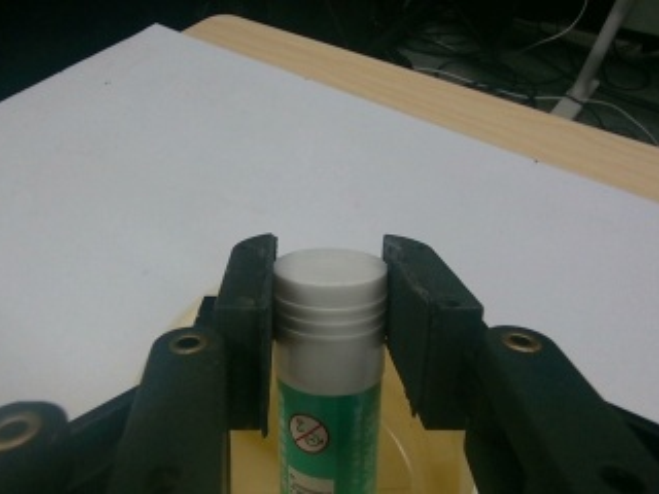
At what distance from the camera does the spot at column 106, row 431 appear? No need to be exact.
6cm
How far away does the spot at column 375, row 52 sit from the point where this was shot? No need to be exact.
157cm
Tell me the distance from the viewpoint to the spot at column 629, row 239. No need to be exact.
28cm
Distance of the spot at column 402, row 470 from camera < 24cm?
yes
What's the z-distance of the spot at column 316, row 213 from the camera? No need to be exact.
29cm
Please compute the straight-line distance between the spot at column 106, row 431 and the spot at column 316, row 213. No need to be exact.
23cm
